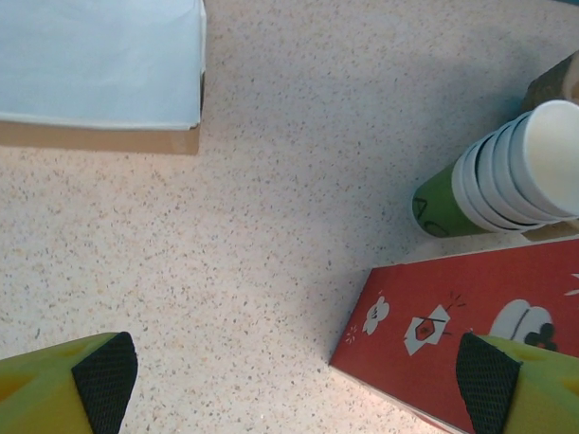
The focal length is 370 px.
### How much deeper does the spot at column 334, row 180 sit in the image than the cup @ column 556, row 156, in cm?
Roughly 12.7 cm.

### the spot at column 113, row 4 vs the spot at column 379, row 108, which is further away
The spot at column 379, row 108.

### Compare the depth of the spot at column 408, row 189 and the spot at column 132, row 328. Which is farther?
The spot at column 408, row 189.

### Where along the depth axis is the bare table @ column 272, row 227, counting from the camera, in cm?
Roughly 37.7 cm.

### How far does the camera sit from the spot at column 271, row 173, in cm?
Roughly 38.9 cm.

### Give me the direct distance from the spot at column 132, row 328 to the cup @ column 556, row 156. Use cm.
Roughly 37.6 cm.

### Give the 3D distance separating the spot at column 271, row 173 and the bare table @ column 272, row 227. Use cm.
Roughly 5.8 cm.

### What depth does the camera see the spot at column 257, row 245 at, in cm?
Roughly 36.9 cm.

